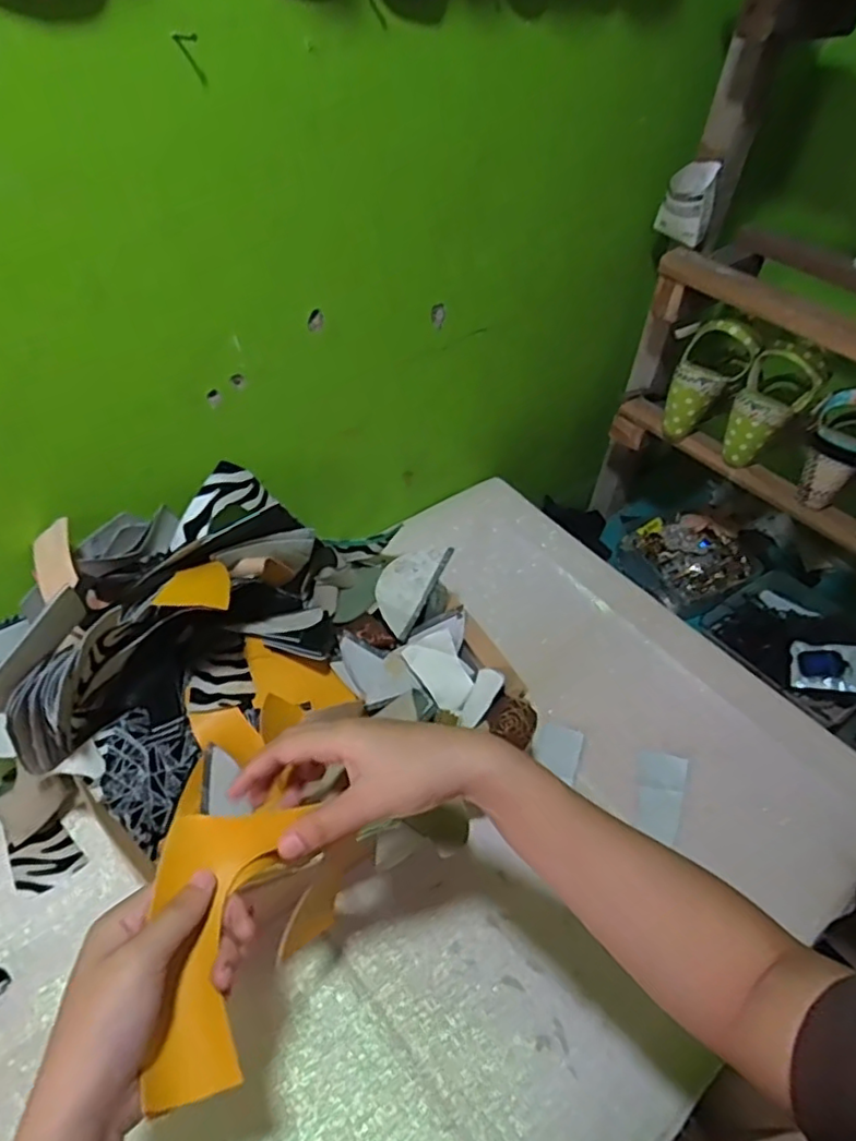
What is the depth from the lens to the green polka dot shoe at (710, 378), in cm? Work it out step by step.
Edge pixels: (739, 319), (670, 440)
Actual span across the view ≈ 17.1 cm
Span in pixels = √((739 - 670)² + (440 - 319)²) = 139 px
Focal length ≈ 680 px
Distance = focal length · actual span / span in pixels = 680 · 17.1 / 139 = 83.7 cm
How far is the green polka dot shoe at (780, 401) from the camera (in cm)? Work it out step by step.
Edge pixels: (721, 453), (820, 357)
Actual span across the view ≈ 16.4 cm
Span in pixels = √((820 - 721)² + (453 - 357)²) = 138 px
Distance = focal length · actual span / span in pixels = 680 · 16.4 / 138 = 80.8 cm
